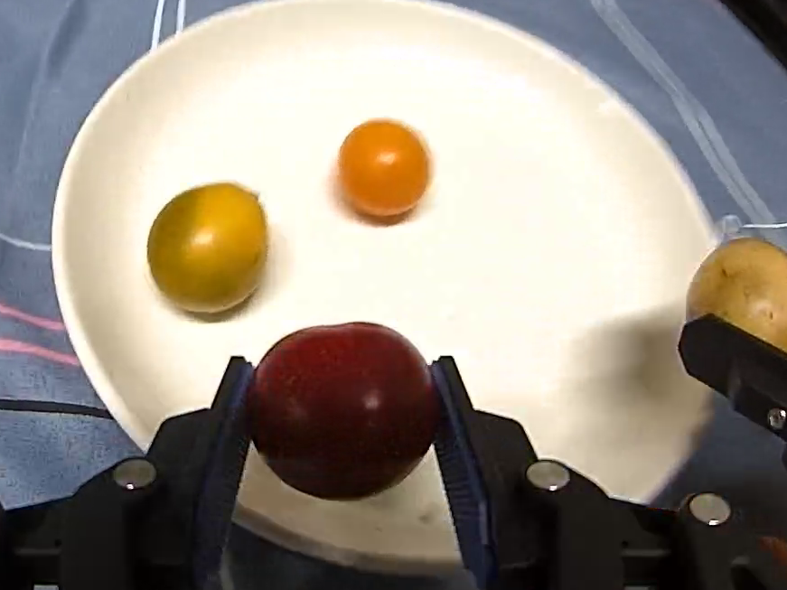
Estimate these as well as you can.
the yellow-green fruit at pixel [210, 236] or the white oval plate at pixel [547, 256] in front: the yellow-green fruit
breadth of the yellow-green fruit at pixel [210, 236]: 4 centimetres
